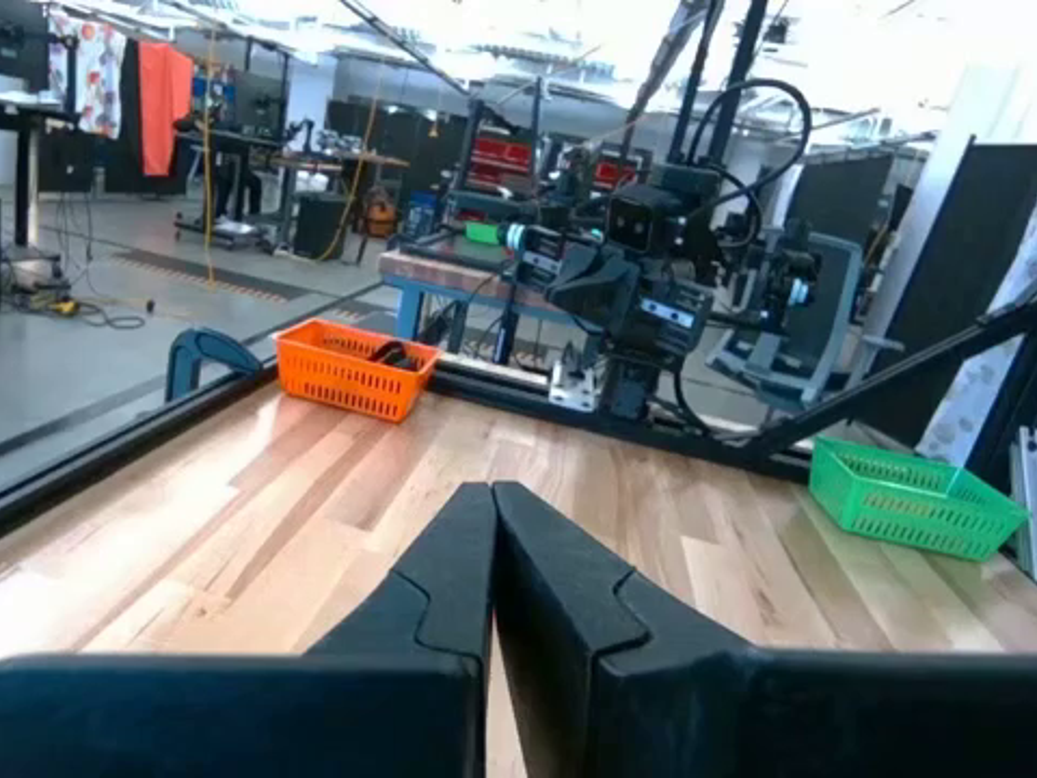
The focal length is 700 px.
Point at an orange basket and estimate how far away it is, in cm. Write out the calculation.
Position in the image: (357, 370)
Endpoints: (274, 349), (423, 386)
Size in pixels = √((423 - 274)² + (386 - 349)²) = 154 px
Real size ≈ 14.8 cm
Distance = focal length · real size / size in pixels = 700 · 14.8 / 154 = 67.3 cm
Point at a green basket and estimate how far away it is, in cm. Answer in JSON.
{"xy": [914, 495], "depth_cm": 60.6}
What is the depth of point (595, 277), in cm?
59.1
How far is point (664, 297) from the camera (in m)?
0.610
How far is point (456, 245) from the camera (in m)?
2.162
